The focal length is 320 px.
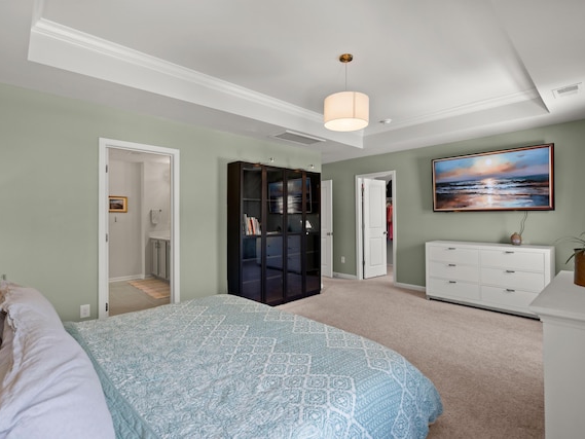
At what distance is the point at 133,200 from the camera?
20.8 feet

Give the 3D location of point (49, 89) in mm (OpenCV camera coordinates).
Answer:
(-2171, -1158, 2811)

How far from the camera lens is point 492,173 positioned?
14.5ft

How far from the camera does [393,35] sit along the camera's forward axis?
8.43 feet

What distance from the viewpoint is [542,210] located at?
13.5 feet

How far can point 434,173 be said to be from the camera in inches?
197

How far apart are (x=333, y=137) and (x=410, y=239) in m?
2.18

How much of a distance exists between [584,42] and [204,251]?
394cm

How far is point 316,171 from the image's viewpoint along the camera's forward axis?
18.1ft

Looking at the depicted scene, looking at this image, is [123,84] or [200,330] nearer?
[200,330]

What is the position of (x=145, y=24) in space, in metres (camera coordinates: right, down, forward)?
(-1.10, -1.46, 2.37)

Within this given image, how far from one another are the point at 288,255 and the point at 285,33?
290 cm

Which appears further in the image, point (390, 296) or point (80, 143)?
point (390, 296)

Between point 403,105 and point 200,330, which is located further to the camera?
point 403,105

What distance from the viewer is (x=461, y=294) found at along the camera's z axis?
14.5ft

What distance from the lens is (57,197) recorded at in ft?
9.56

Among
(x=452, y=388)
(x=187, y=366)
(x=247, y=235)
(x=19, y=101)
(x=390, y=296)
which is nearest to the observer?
(x=187, y=366)

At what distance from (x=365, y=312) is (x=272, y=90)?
2931 millimetres

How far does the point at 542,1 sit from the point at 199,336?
8.95 feet

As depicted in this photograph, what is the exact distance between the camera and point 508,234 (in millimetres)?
4420

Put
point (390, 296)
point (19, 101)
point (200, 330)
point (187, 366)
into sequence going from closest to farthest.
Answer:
point (187, 366) → point (200, 330) → point (19, 101) → point (390, 296)

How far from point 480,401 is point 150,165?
637cm

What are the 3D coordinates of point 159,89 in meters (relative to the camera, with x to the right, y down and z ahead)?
(-1.24, -1.21, 2.95)
